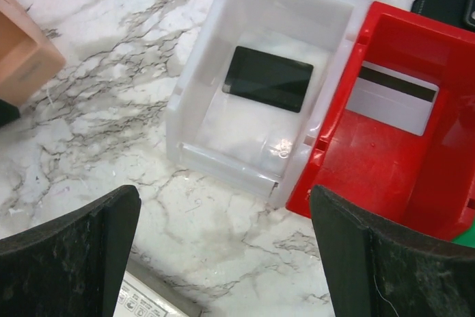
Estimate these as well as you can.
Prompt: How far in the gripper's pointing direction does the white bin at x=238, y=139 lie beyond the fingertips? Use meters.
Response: 0.13 m ahead.

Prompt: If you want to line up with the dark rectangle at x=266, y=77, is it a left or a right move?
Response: Right.

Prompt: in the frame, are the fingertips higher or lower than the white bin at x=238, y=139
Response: In the frame, the fingertips appear lower than the white bin at x=238, y=139.

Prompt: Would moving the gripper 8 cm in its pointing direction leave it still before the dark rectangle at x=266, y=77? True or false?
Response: True

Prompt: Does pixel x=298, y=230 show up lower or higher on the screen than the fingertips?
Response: In the camera image, pixel x=298, y=230 appears lower than the fingertips.

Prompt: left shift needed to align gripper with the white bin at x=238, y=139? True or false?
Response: False

